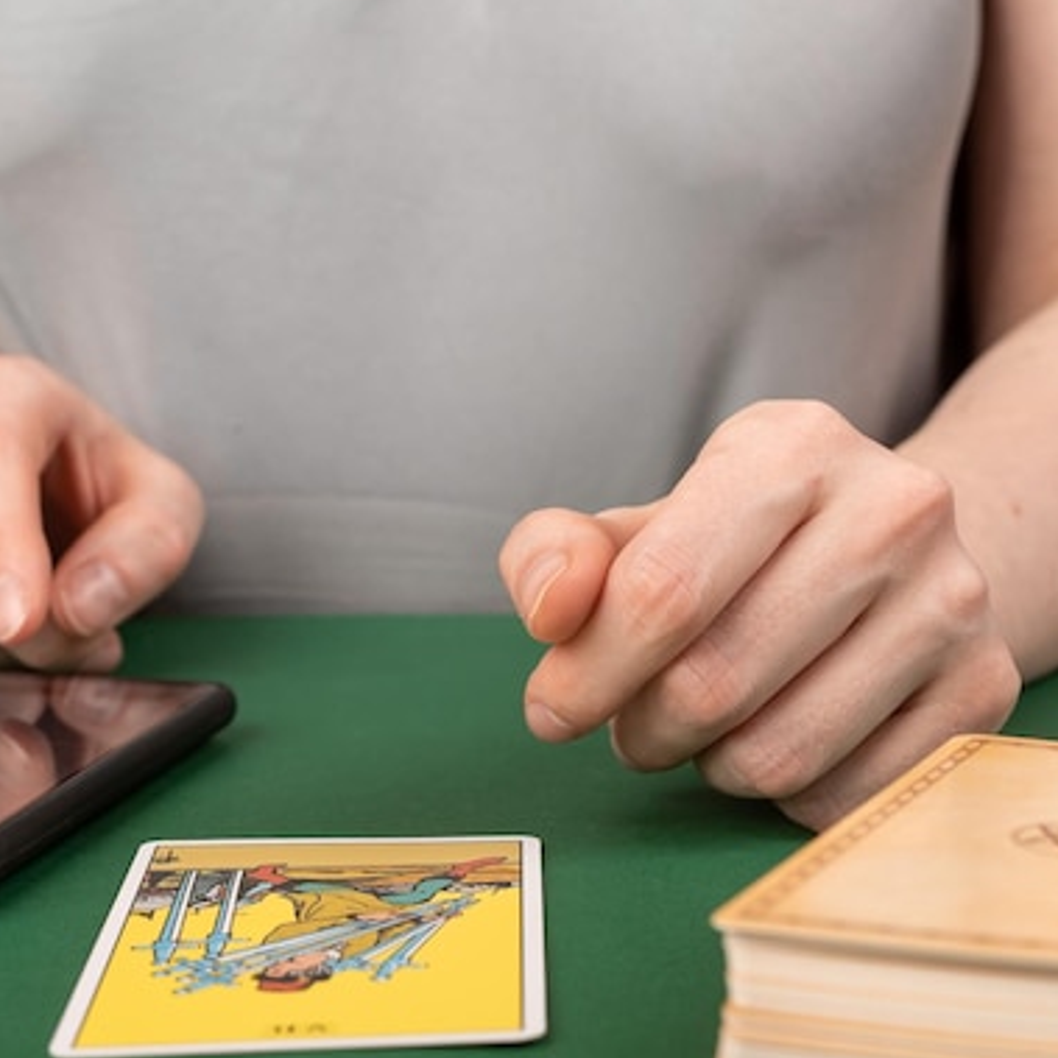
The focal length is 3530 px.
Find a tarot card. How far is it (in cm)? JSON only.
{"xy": [314, 950], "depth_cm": 53.3}
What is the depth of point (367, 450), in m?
0.84
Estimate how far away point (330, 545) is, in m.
0.85
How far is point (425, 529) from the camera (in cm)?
84.4
